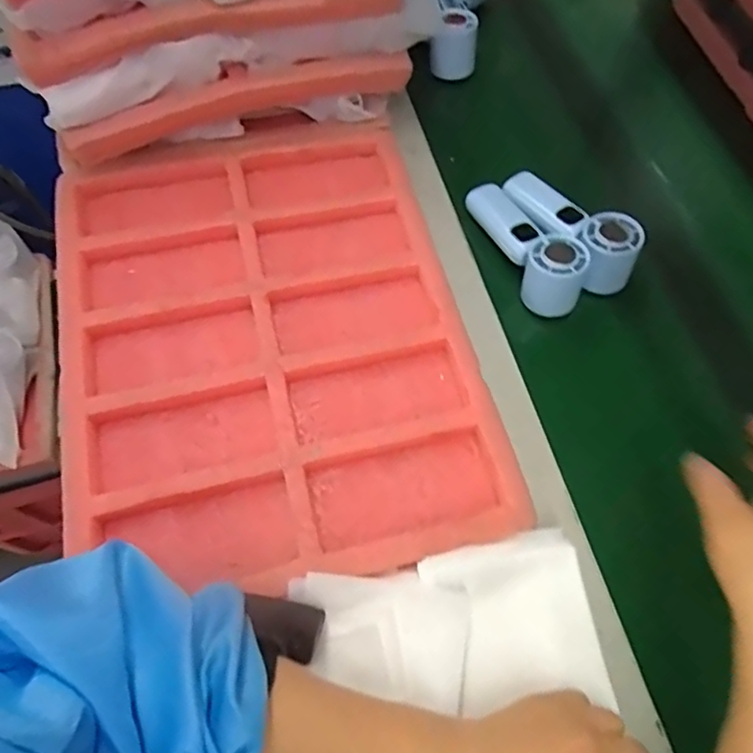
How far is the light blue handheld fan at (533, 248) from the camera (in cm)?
56.3
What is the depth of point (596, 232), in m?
0.541
